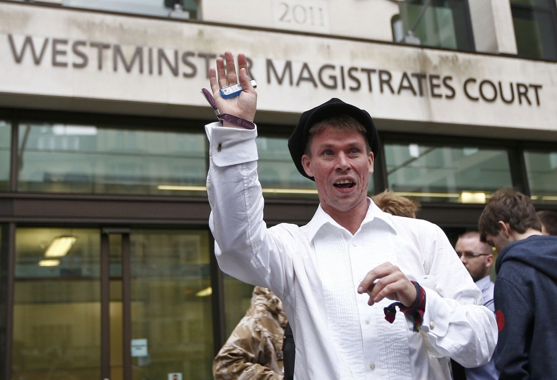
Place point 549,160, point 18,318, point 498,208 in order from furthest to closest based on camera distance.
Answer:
point 549,160
point 18,318
point 498,208

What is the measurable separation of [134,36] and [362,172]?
5413 mm

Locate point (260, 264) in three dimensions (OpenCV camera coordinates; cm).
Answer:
(-5, 23, 200)

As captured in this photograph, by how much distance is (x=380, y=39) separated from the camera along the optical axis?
27.5 feet

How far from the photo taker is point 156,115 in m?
7.45

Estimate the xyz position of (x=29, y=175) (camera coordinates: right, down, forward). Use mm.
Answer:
(-2643, -154, 6879)

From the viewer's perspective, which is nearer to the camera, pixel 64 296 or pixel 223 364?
pixel 223 364

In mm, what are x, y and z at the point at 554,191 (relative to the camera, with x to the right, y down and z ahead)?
(3899, 25, 9148)

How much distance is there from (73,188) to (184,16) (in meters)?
2.43

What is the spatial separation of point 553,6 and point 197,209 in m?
6.43

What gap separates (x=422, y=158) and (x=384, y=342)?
676 centimetres

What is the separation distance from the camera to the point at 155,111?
7309 mm

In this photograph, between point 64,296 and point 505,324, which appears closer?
point 505,324

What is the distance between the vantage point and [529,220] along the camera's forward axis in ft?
11.8

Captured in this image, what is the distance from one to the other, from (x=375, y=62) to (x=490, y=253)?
3916 millimetres

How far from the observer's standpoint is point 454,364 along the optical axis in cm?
346

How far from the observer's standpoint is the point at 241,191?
1.86 metres

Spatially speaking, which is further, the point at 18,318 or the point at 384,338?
the point at 18,318

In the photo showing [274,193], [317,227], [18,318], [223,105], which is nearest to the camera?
[223,105]

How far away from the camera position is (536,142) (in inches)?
362

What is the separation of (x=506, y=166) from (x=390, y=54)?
7.89 feet

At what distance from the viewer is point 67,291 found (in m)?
6.75

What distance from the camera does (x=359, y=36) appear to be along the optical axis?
27.2 ft
